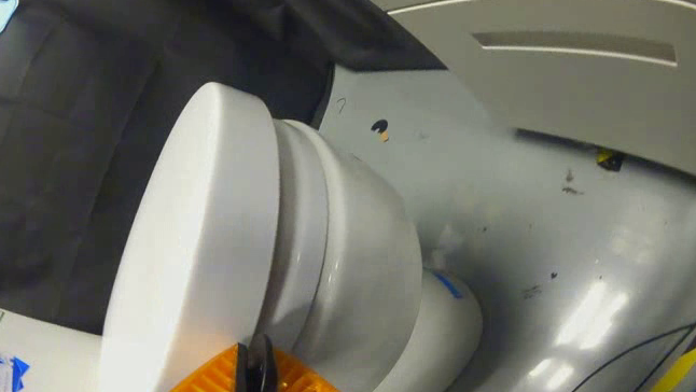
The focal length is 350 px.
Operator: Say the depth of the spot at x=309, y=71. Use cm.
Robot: 117.7 cm
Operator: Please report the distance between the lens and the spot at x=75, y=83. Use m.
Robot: 0.763 m
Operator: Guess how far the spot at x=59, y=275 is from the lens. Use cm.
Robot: 84.4 cm
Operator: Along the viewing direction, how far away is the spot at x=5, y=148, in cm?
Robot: 67.3 cm
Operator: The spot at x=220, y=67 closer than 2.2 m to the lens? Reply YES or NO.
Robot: YES
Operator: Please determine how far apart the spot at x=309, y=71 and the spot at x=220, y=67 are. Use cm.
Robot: 32.8 cm
